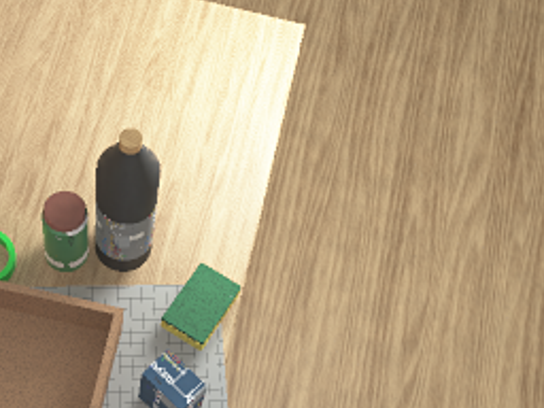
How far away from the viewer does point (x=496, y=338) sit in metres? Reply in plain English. The camera is separated from point (x=496, y=338) by 2.67 metres.
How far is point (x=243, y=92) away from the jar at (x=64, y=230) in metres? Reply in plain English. The vector from point (x=243, y=92) to the jar at (x=64, y=230) has a length of 0.47 metres.
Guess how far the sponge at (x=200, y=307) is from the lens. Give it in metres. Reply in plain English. The depth of the sponge at (x=200, y=307) is 1.56 metres.
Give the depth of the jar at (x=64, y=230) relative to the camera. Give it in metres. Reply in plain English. From the lens, the jar at (x=64, y=230) is about 1.47 metres away.
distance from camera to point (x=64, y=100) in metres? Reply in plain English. The image puts point (x=64, y=100) at a depth of 1.73 metres.
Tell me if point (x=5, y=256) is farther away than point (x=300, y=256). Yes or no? No.
